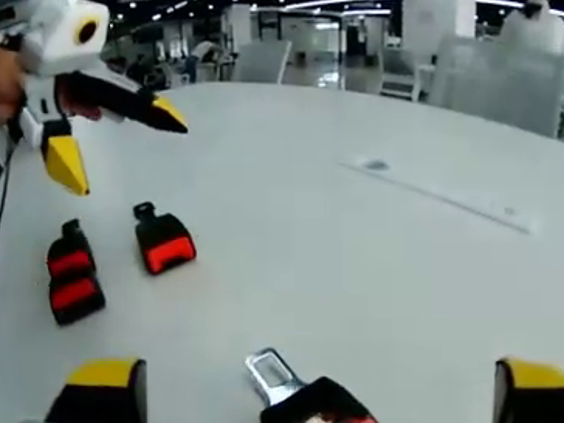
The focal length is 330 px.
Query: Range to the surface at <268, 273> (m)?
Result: 0.280 m
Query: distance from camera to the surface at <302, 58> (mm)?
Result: 5811 mm
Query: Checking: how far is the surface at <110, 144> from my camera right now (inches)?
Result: 27.9 in
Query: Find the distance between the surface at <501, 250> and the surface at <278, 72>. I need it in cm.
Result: 139.1 cm
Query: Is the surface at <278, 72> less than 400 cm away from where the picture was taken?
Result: yes
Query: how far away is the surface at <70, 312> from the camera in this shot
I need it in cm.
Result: 22.5 cm
